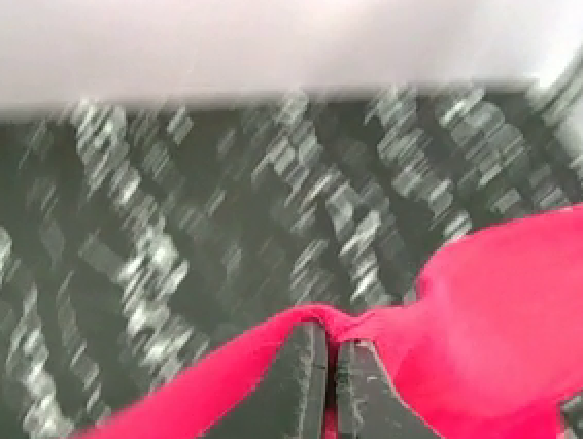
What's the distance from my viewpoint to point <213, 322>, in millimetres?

About 704 mm.

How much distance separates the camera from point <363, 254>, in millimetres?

Somewhere near 804 mm.

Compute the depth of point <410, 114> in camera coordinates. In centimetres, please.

It's about 96.2 cm away.

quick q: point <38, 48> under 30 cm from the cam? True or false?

false

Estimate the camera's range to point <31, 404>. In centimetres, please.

The depth is 61.3 cm.

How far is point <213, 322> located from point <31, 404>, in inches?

Roughly 6.5 in.

